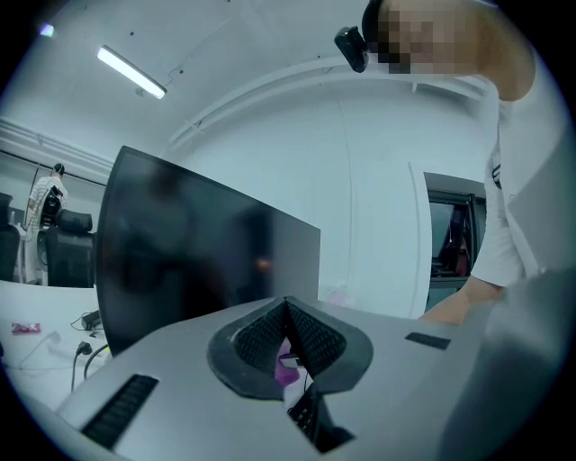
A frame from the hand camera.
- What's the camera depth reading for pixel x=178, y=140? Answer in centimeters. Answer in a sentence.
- The camera is separated from pixel x=178, y=140 by 195 centimeters.
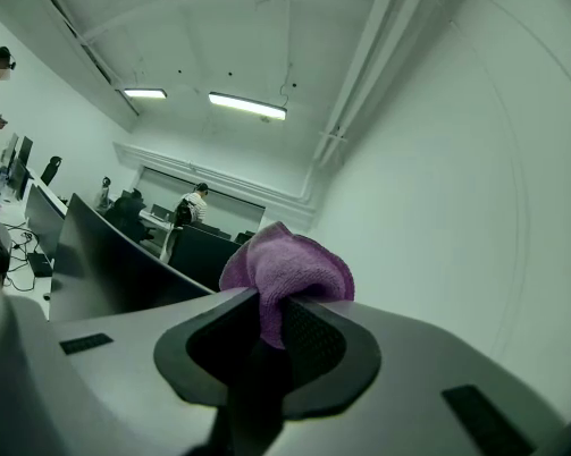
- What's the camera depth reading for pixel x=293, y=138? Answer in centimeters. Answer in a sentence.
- The camera is separated from pixel x=293, y=138 by 328 centimeters.
